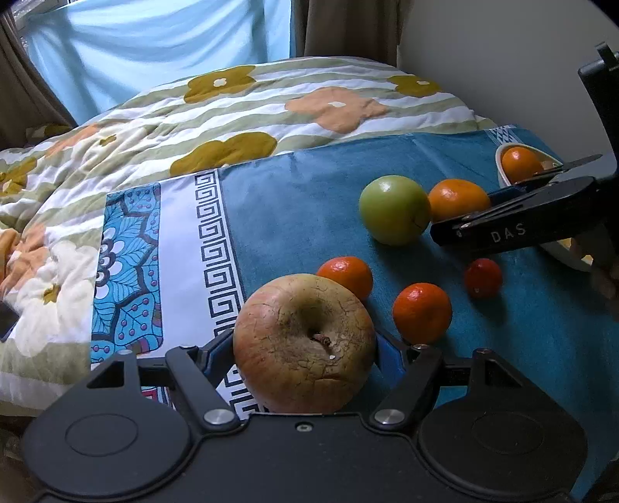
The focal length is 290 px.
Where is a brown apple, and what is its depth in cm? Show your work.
Location: (304, 336)
Opposite edges: (233, 343), (375, 343)
Size in pixels = 375 - 233 = 142 px
Physical size ~ 6.2 cm
Depth = focal length * physical size / size in pixels = 290 * 6.2 / 142 = 12.7 cm
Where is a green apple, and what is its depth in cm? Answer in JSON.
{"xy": [394, 205], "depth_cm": 19.0}
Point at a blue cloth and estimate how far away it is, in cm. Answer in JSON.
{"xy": [291, 206], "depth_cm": 24.8}
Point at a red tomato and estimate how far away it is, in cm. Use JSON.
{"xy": [482, 276], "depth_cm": 18.0}
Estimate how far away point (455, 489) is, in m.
0.036
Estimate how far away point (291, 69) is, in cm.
88.8
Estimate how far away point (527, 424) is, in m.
0.047
